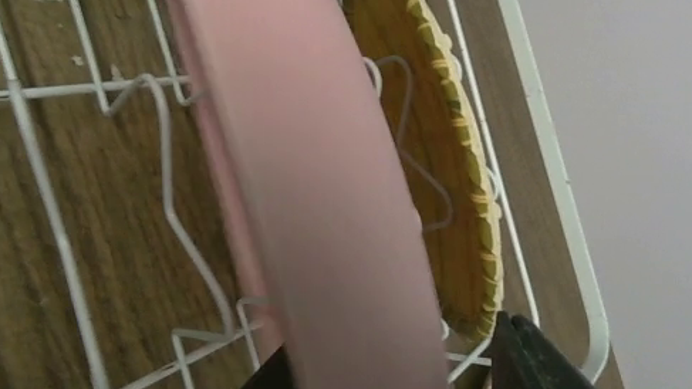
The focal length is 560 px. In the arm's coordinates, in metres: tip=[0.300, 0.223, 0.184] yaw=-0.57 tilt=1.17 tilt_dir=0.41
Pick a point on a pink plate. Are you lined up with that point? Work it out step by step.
Pink plate: pixel (316, 198)
Spot straight below the gripper: (34, 369)
Error right in the picture ≈ -0.033 m, after correcting for the viewing angle (in raw pixels, the point is right of the landing spot)
Error up in the picture ≈ 0.016 m
Picture right, in the arm's axes = (cos(yaw), sin(yaw)) = (cos(-0.57), sin(-0.57)) = (0.842, -0.540)
Picture up, in the arm's axes = (-sin(yaw), cos(yaw)) = (0.540, 0.842)
Move = error right × picture right + error up × picture up = -0.033 × (0.842, -0.540) + 0.016 × (0.540, 0.842) = (-0.019, 0.031) m
New position = tip + move = (0.300, 0.223) + (-0.019, 0.031) = (0.281, 0.254) m
Length of the move = √((-0.019)² + 0.031²) = 0.036 m
Lined up (within 0.02 m)? 0.036 ≥ 0.02, so no
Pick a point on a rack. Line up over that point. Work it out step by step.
Rack: pixel (110, 94)
Spot straight below the gripper: (34, 369)
Error right in the picture ≈ -0.001 m
Error up in the picture ≈ 0.107 m
Picture right, in the arm's axes = (cos(yaw), sin(yaw)) = (cos(-0.57), sin(-0.57)) = (0.842, -0.540)
Picture up, in the arm's axes = (-sin(yaw), cos(yaw)) = (0.540, 0.842)
Move = error right × picture right + error up × picture up = -0.001 × (0.842, -0.540) + 0.107 × (0.540, 0.842) = (0.057, 0.091) m
New position = tip + move = (0.300, 0.223) + (0.057, 0.091) = (0.357, 0.314) m
Length of the move = √(0.057² + 0.091²) = 0.107 m
Lined up before moving (within 0.02 m)? 0.107 ≥ 0.02, so no
